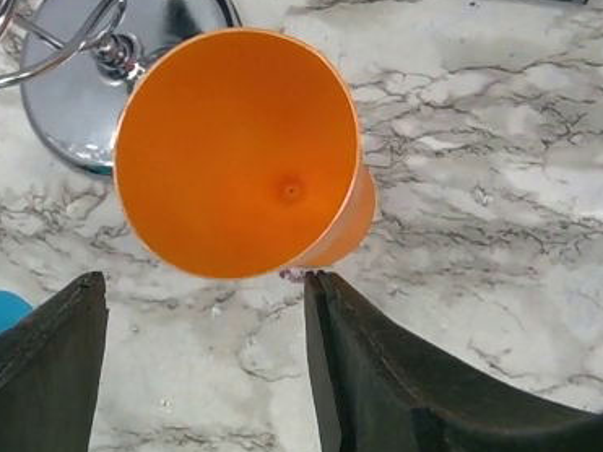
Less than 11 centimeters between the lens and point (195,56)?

No

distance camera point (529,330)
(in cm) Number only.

34.4

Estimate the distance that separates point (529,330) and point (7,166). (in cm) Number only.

33.0

